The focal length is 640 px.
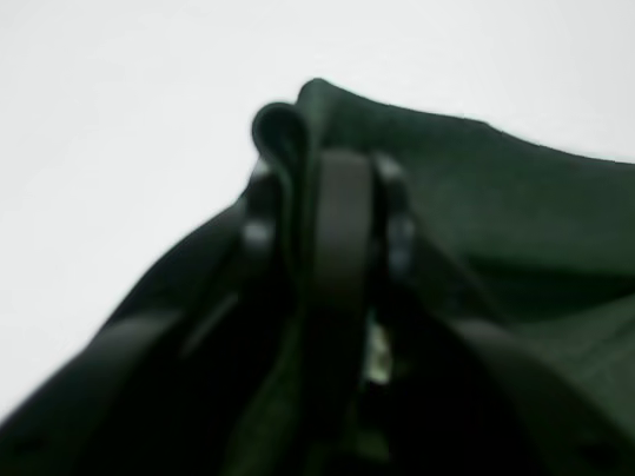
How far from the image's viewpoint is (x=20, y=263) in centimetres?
19.2

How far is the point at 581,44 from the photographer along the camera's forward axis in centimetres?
31.1

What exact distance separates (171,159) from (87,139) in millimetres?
28

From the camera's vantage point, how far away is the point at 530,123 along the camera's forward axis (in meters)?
0.28

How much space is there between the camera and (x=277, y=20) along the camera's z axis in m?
0.26

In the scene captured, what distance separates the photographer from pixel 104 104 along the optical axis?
22.4 cm

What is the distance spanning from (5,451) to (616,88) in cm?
31.2

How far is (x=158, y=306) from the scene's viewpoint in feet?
0.28

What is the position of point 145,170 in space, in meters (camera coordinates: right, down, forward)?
(-0.058, -0.023, 0.217)

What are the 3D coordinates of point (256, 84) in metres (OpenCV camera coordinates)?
(-0.023, -0.059, 0.246)

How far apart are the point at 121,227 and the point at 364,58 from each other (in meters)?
0.13

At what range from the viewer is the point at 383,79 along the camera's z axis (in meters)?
0.27

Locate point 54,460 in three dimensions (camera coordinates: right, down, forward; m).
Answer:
(-0.024, 0.021, 0.059)

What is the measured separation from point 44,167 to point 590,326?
0.637 feet

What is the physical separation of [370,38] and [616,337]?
0.15 metres

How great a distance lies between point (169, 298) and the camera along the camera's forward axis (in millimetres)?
87

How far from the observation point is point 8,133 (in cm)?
21.0
